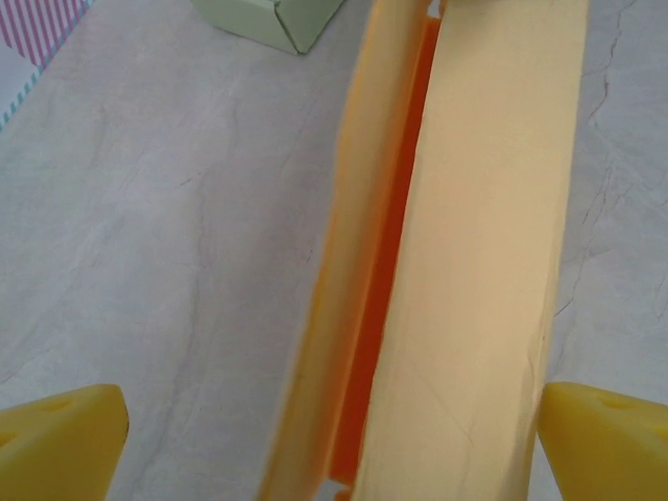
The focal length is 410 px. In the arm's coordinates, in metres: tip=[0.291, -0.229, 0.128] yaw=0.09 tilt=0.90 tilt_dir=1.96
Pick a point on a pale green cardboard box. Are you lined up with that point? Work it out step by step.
Pale green cardboard box: at (286, 25)
Going straight down, the gripper lands at: (414, 412)
Gap right in the image ≈ -0.053 m
Gap up in the image ≈ 0.231 m
Image right, in the arm's axes = (cos(yaw), sin(yaw)) = (cos(0.09), sin(0.09)) = (0.996, 0.090)
Image up, in the arm's axes = (-sin(yaw), cos(yaw)) = (-0.090, 0.996)
Move = gap right × image right + gap up × image up = -0.053 × (0.996, 0.090) + 0.231 × (-0.090, 0.996) = (-0.074, 0.225) m
New position = tip + move = (0.291, -0.229) + (-0.074, 0.225) = (0.217, -0.004) m
Distance to move = √((-0.074)² + 0.225²) = 0.237 m
Lined up (within 0.02 m)? 0.237 ≥ 0.02, so no
